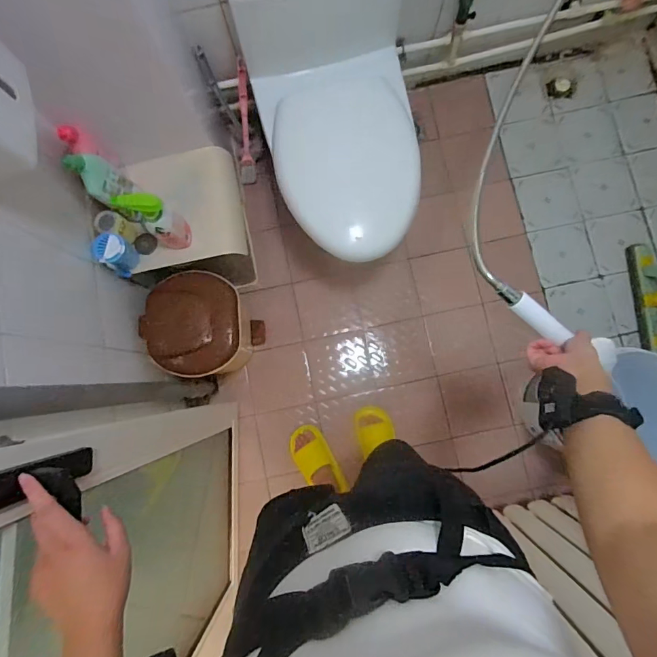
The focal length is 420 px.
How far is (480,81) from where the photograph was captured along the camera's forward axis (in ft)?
4.721

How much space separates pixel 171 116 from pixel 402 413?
105.9 cm

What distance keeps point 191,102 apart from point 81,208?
0.367 meters

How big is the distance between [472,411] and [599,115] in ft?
3.488

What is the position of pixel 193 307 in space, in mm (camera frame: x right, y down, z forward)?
(-346, -55, 1089)

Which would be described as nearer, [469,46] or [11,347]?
[11,347]

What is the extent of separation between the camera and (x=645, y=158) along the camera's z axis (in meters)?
1.381

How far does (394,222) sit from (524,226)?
0.605 meters

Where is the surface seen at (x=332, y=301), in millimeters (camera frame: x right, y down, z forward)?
(15, -88, 1399)

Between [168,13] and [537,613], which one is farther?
[168,13]

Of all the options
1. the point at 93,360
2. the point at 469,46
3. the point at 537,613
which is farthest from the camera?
the point at 469,46

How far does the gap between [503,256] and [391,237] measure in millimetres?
593

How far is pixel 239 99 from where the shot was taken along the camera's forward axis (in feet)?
4.173

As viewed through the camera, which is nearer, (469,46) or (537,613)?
(537,613)

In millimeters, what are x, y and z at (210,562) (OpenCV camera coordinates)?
(-326, 648, 1173)

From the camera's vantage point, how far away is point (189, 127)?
1.065m

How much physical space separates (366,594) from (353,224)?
86.4 cm

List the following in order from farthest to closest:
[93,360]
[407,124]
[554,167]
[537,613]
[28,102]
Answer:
[554,167] > [407,124] > [93,360] > [28,102] > [537,613]

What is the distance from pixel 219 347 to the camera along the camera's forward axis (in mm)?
1076

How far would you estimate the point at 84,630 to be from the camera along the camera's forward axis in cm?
38.7

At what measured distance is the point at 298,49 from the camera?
1009 millimetres

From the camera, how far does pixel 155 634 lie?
1041mm

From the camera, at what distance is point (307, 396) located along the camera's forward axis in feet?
4.525
